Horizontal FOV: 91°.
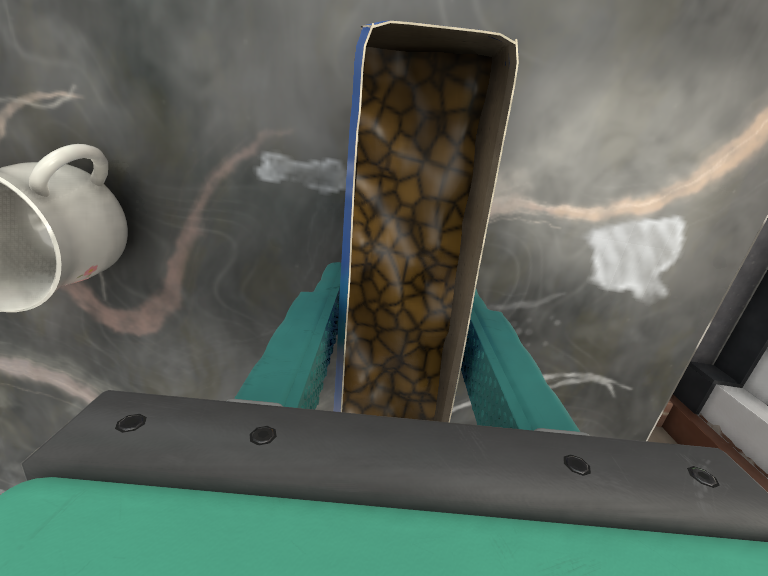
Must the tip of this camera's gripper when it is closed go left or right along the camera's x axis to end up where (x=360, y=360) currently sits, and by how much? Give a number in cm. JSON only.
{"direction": "left", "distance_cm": 1.9}

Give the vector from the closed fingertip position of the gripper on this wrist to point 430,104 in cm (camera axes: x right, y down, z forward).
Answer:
(1.3, -7.9, -4.7)

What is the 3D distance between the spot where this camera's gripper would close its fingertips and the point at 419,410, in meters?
0.066

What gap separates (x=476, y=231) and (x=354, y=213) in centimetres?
5.5

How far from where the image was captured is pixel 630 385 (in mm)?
268

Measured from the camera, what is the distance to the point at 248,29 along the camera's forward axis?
19.4 centimetres

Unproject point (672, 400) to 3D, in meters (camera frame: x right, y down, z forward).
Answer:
(0.867, 0.338, 1.134)

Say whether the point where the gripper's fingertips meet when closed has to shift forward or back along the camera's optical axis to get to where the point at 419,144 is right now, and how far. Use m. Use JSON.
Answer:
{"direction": "back", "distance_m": 0.043}

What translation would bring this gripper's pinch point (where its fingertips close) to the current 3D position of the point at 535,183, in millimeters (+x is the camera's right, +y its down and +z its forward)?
(81, -61, 11)

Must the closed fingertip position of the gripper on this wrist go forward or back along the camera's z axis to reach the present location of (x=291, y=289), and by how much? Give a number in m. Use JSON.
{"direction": "forward", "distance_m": 0.038}

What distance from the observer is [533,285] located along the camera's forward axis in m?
0.242

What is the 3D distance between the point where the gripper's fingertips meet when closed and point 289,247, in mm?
77

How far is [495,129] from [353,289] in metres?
0.094

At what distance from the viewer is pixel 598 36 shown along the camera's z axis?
19.2 cm

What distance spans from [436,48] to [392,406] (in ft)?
0.535

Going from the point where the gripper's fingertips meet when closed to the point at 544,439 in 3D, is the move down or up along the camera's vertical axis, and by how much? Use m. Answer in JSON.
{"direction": "down", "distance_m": 0.030}

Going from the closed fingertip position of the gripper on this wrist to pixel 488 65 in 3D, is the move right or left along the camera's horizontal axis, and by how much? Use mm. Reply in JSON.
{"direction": "right", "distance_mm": 34}

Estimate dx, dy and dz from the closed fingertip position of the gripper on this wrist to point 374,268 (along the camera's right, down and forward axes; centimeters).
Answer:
(-1.2, -1.0, -3.2)

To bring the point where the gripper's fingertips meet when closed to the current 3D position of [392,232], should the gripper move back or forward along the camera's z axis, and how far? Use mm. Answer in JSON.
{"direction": "back", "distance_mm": 33}

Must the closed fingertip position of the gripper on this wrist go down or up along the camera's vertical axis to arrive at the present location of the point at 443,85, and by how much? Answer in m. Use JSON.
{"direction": "up", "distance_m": 0.084}
